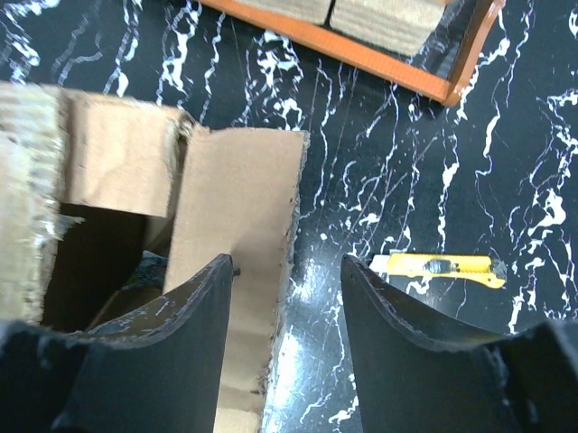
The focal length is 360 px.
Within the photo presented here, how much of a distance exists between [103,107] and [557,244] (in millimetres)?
452

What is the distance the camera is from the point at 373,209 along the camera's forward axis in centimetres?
38.3

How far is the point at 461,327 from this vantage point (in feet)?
0.250

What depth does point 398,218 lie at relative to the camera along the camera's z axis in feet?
1.258

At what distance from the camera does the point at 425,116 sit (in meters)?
0.391

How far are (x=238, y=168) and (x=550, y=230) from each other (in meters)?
0.389

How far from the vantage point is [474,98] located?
15.55 inches

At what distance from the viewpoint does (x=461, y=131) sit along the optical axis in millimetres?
392

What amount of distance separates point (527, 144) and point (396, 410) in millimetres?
419

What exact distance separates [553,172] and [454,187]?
0.381 feet

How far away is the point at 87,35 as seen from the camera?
382 mm

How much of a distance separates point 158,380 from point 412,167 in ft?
1.207

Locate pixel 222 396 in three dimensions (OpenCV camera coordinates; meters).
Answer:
(-0.031, 0.078, 0.155)

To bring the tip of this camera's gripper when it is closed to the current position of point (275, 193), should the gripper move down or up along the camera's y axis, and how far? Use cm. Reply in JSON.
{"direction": "up", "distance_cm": 3.1}

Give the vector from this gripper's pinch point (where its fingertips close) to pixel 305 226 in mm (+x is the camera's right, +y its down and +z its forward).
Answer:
(16, -12, 230)

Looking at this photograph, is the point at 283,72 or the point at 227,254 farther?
the point at 283,72

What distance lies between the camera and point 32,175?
0.507 feet

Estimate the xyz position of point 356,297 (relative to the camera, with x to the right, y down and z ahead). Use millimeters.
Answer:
(21, 26, 118)

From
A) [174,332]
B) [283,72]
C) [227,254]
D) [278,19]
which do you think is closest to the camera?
[174,332]

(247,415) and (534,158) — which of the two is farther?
(534,158)

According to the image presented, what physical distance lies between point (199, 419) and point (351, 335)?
0.191ft

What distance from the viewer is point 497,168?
1.284 feet

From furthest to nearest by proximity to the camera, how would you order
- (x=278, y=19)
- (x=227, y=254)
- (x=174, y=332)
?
(x=278, y=19) > (x=227, y=254) > (x=174, y=332)

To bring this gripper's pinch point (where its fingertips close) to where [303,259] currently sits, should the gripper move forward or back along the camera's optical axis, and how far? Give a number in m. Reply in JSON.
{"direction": "forward", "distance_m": 0.228}

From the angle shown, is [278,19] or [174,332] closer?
[174,332]

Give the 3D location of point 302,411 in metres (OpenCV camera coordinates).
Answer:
(0.010, 0.201, 0.368)

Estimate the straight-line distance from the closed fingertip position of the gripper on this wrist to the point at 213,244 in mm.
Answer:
36
